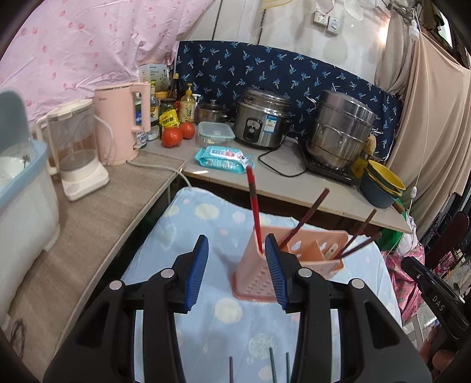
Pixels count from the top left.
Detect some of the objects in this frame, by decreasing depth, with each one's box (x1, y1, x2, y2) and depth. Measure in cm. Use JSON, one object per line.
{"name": "yellow sauce bottle", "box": [179, 83, 196, 123], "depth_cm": 82.5}
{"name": "red tomato", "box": [179, 122, 195, 139], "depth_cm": 73.7}
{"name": "silver rice cooker", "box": [233, 88, 291, 149], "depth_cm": 71.0}
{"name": "clear plastic food container", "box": [196, 121, 235, 148], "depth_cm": 68.4}
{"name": "red tomato", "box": [162, 128, 183, 148], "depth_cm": 64.8}
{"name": "blue wet wipes pack", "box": [194, 146, 254, 174], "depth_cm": 59.6}
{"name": "stainless steel steamer pot", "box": [306, 90, 375, 170], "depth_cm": 59.2}
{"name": "pink electric kettle", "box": [94, 82, 150, 166], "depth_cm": 36.7}
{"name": "chopstick", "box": [278, 188, 330, 249], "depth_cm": 25.4}
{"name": "pink plastic utensil holder", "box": [232, 226, 348, 302], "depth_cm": 25.2}
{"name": "chopstick", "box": [246, 166, 264, 254], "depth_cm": 22.6}

